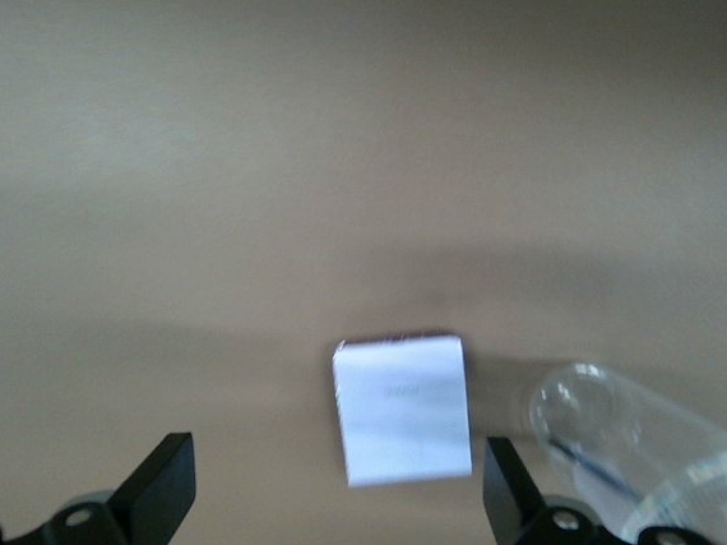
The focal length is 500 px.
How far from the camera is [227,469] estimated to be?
314 millimetres

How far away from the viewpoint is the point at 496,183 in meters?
0.285

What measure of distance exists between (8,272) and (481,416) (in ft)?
0.978

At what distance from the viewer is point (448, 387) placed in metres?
0.287

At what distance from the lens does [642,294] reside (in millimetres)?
295

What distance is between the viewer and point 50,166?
28.5 centimetres

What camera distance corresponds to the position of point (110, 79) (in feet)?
0.909

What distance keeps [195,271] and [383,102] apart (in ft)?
0.480

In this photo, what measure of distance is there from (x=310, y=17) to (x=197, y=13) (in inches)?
2.46

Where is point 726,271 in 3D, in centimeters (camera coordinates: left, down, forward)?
(-22.1, -0.1, 29.2)

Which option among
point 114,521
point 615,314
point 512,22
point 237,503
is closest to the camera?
point 114,521

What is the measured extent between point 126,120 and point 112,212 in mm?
53

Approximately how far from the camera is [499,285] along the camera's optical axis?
29.5 centimetres

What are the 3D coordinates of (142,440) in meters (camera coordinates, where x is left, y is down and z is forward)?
(0.138, 0.105, 0.311)

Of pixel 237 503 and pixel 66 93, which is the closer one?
pixel 66 93

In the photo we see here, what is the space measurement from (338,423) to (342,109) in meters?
0.189

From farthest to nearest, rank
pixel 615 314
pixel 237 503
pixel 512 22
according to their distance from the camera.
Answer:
pixel 237 503
pixel 615 314
pixel 512 22

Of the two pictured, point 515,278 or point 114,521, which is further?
point 515,278

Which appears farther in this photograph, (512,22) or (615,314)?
(615,314)

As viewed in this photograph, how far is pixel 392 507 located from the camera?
319 mm

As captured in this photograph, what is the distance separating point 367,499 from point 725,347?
24.5cm

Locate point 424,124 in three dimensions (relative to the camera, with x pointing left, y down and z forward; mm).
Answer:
(-35, -84, 280)

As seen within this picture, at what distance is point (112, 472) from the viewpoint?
31.4 cm
